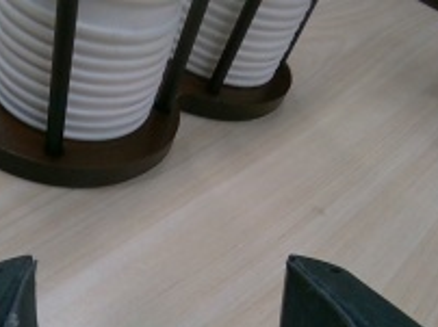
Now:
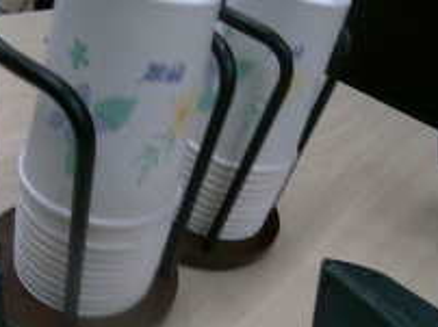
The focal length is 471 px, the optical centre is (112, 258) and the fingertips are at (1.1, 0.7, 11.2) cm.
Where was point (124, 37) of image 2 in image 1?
out of view
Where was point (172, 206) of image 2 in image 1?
[174, 23]
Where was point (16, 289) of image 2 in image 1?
out of view
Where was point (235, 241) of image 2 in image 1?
[242, 87]
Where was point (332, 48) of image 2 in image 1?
out of view
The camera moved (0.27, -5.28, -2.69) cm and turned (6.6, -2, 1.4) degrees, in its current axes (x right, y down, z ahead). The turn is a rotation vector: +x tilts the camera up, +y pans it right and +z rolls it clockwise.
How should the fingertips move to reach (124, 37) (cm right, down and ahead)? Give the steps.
Same point in image 1: out of view, so can't triangulate
Depth: about 14.2 cm
Right of the camera = (x - centre x) * depth / focal length = (124 - 112) * 14.2 / 471 = 0.4 cm
Down from the camera = (y - centre y) * depth / focal length = (37 - 258) * 14.2 / 471 = -6.7 cm
From the fingertips = (right, down, depth) - fingertips = (0.4, -6.7, 14.2) - (1.1, 0.7, 11.2) = (-0.7, -7.4, 3.0) cm
Would the fingertips close on that exact spot? no
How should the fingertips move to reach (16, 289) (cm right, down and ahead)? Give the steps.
Same point in image 1: out of view, so can't triangulate
Depth: about 22.6 cm
Right of the camera = (x - centre x) * depth / focal length = (16 - 112) * 22.6 / 471 = -4.6 cm
Down from the camera = (y - centre y) * depth / focal length = (289 - 258) * 22.6 / 471 = 1.5 cm
From the fingertips = (right, down, depth) - fingertips = (-4.6, 1.5, 22.6) - (1.1, 0.7, 11.2) = (-5.7, 0.8, 11.4) cm
Would the fingertips close on that exact spot? no
